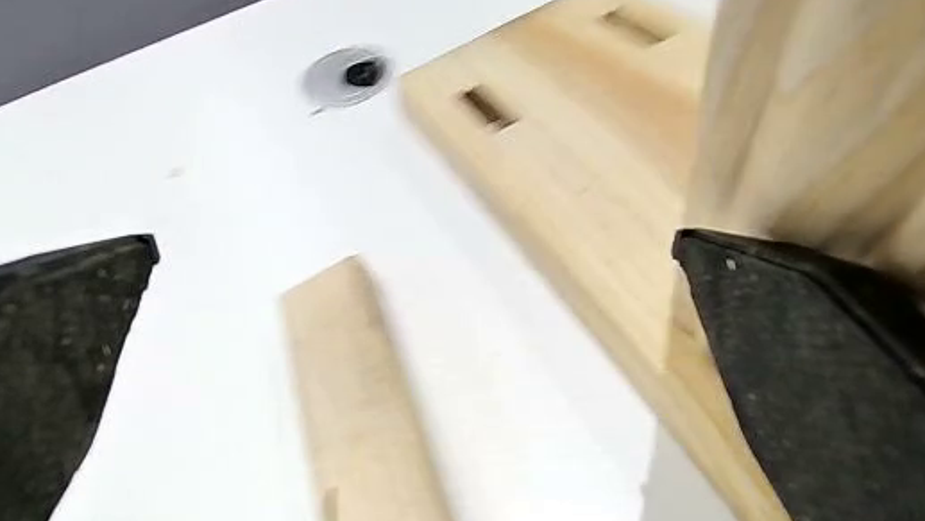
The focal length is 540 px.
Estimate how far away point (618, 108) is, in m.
0.251
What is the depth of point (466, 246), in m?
0.242
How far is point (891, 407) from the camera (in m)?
0.055
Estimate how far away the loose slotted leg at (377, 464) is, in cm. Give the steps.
True span ≈ 3.9 cm
Endpoints: (316, 485), (430, 447)
Apparent span = √((430 − 316)² + (485 − 447)²) = 120 px
Distance = focal length × true span / apparent span = 540 × 3.9 / 120 = 17.6 cm
